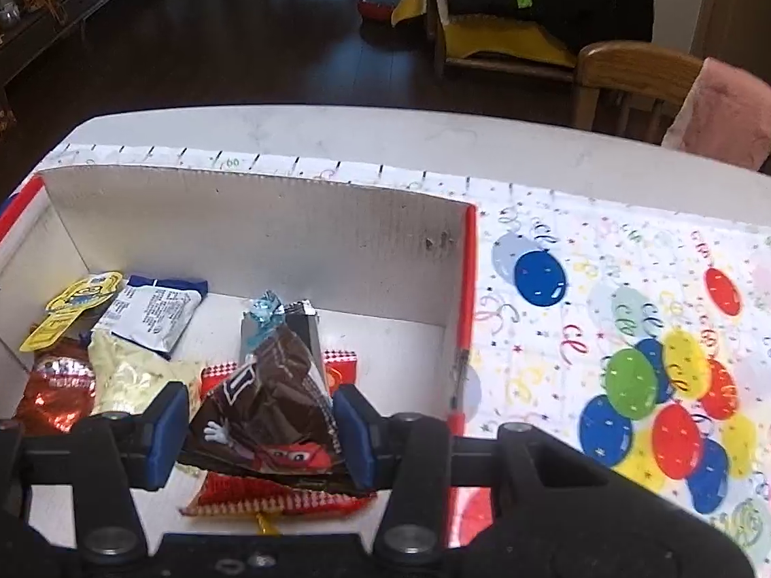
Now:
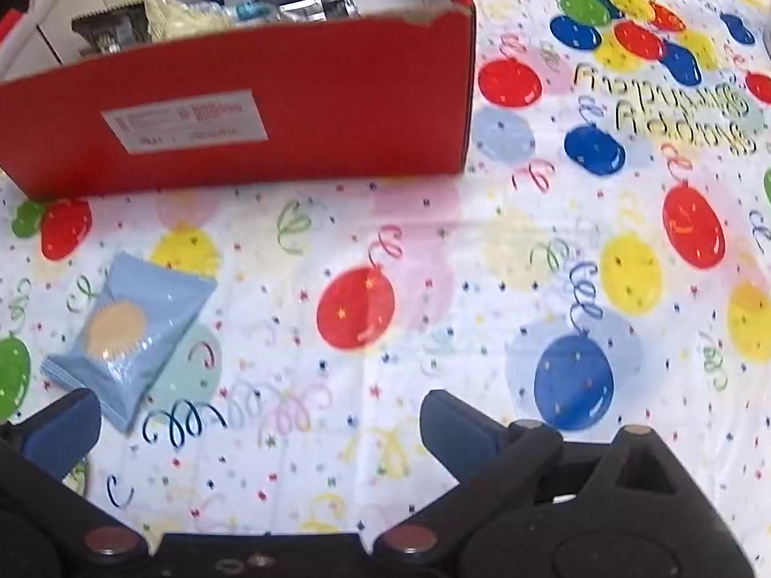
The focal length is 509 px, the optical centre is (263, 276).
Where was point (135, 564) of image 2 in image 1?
on the gripper
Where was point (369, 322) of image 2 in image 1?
out of view
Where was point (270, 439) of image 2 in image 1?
out of view
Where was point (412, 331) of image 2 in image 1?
out of view
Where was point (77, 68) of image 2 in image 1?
out of view
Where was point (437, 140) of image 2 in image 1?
out of view
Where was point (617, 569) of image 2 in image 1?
on the gripper
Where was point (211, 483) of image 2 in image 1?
out of view
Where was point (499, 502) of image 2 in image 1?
on the gripper
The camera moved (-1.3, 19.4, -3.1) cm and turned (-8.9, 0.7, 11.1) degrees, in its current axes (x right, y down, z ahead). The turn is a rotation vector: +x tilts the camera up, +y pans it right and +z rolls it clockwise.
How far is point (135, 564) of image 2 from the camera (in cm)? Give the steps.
In image 1: it moves with the camera, so can't triangulate
Depth by eye ≈ 5.2 cm
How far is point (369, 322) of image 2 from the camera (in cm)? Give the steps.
In image 1: out of view, so can't triangulate
Depth by eye ≈ 23.1 cm
